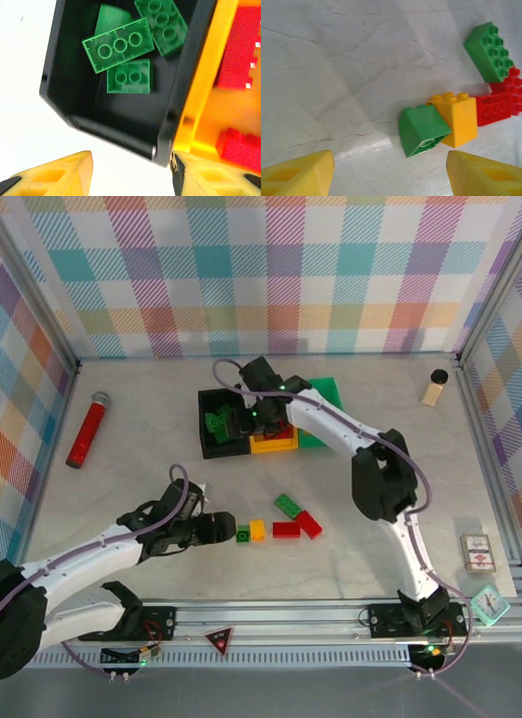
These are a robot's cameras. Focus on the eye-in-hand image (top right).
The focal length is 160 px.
How much is the width of the small green brick at (421, 129)? Use m. Roughly is fine. Reply in plain English.
The width across the small green brick at (421, 129) works out to 0.04 meters.
